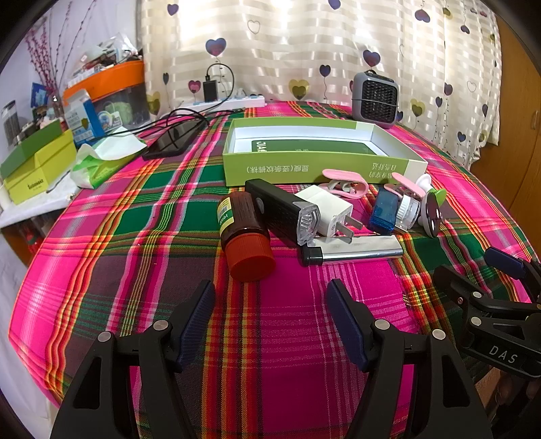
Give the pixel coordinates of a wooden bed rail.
not in this picture
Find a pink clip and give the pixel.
x=345, y=181
